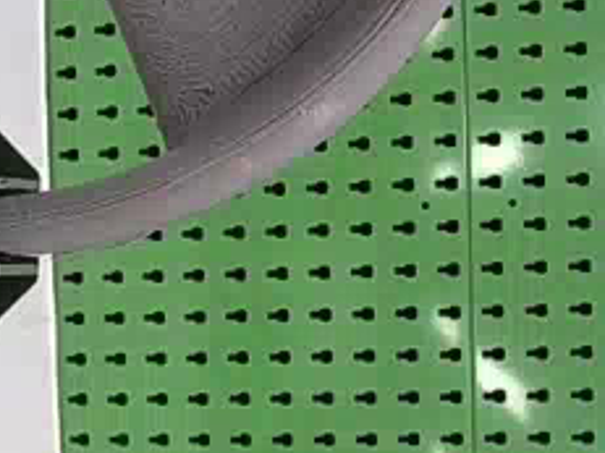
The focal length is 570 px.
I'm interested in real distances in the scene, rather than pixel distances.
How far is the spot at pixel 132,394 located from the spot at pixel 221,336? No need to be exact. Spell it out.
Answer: thirteen centimetres
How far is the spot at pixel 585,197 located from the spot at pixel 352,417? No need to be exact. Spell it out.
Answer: thirty-seven centimetres
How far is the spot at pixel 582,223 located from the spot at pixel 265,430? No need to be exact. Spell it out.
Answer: forty-four centimetres
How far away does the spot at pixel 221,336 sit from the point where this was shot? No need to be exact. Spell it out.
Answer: sixty-seven centimetres
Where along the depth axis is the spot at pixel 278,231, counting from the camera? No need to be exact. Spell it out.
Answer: sixty-eight centimetres
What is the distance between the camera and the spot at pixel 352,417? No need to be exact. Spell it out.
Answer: sixty-seven centimetres
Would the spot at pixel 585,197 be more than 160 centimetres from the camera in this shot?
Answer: no
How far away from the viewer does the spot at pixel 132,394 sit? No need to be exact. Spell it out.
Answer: sixty-seven centimetres
